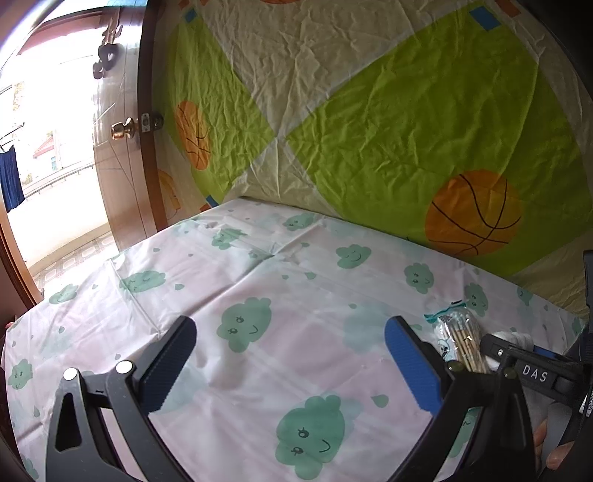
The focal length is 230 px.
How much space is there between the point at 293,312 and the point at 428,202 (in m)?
0.225

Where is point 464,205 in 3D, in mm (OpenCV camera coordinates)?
(228, -63, 226)

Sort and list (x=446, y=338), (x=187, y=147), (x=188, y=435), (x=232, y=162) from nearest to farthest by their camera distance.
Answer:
(x=188, y=435), (x=446, y=338), (x=232, y=162), (x=187, y=147)

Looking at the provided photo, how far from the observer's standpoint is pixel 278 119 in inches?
12.36

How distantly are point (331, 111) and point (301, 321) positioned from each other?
0.888ft

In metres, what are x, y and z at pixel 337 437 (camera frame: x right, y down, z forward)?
(0.032, 0.123, 0.112)

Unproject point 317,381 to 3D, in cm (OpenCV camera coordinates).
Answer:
(2.1, 9.7, 15.2)

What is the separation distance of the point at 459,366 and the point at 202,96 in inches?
20.99

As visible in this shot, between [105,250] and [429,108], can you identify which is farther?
[105,250]

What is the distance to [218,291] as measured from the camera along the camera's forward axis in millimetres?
233

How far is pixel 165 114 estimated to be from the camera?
46.2 cm

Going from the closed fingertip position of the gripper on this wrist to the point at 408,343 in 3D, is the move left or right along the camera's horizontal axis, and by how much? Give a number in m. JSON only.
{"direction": "right", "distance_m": 0.050}

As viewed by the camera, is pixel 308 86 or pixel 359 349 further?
pixel 308 86

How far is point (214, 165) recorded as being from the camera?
17.53 inches

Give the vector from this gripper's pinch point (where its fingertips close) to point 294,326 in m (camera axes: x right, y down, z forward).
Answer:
(0.004, 0.031, 0.069)

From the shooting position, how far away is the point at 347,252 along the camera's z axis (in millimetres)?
307

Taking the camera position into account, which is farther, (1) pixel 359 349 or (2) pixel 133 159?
(2) pixel 133 159

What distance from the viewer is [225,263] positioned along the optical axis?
277mm

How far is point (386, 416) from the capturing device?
122mm

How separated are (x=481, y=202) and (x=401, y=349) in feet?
0.843

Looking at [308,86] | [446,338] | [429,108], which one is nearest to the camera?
[446,338]

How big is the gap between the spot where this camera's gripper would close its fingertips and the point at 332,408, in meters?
0.081

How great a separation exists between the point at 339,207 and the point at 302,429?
309 mm

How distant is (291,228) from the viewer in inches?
14.16

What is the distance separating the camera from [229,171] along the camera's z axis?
1.417 feet

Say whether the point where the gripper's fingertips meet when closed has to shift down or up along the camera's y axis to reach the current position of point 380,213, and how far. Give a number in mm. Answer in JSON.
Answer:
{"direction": "up", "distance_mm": 94}

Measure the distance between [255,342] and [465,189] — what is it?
30.1 centimetres
